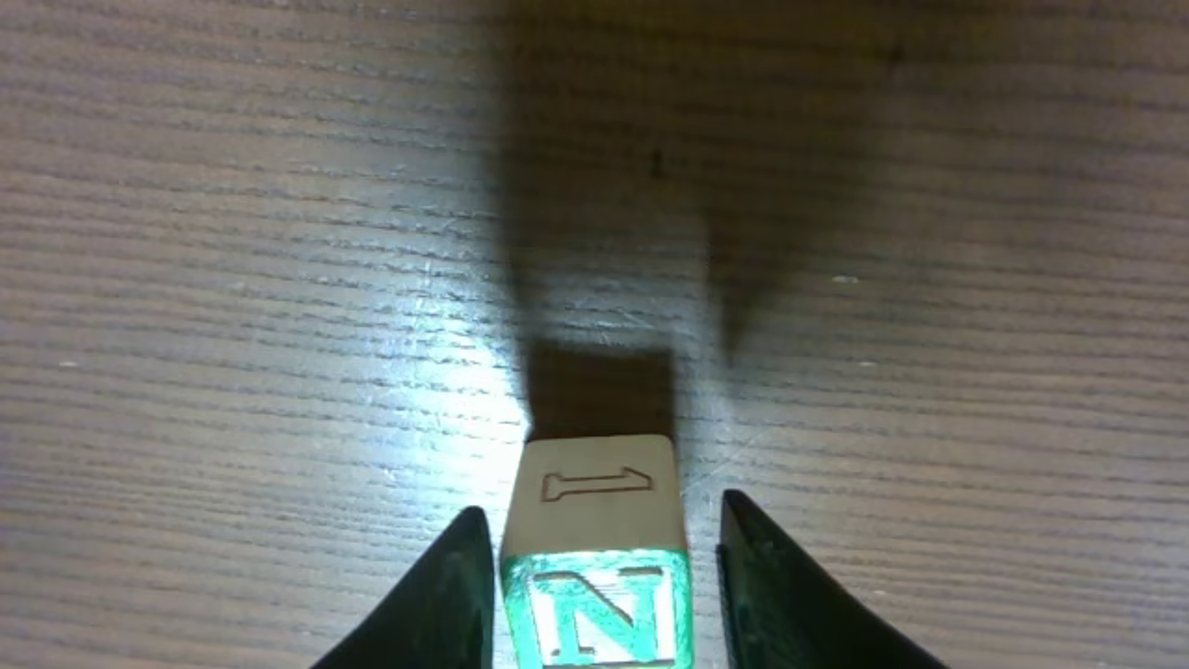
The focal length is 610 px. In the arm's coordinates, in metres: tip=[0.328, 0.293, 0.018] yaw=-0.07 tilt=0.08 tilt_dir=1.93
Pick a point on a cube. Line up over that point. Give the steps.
Cube: pixel (597, 549)
Where the gripper would land: (587, 552)
Error right in the picture: about 0.002 m
Error up in the picture: about 0.003 m
Picture right, in the arm's axes = (cos(yaw), sin(yaw)) = (cos(-0.07), sin(-0.07)) = (0.998, -0.070)
Picture up, in the arm's axes = (-sin(yaw), cos(yaw)) = (0.070, 0.998)
Move = error right * picture right + error up * picture up = 0.002 * (0.998, -0.070) + 0.003 * (0.070, 0.998) = (0.002, 0.003) m
New position = tip + move = (0.328, 0.293) + (0.002, 0.003) = (0.330, 0.296) m
Length of the move = sqrt(0.002^2 + 0.003^2) = 0.004 m
Already lined up (within 0.02 m)? 0.004 < 0.02, so yes
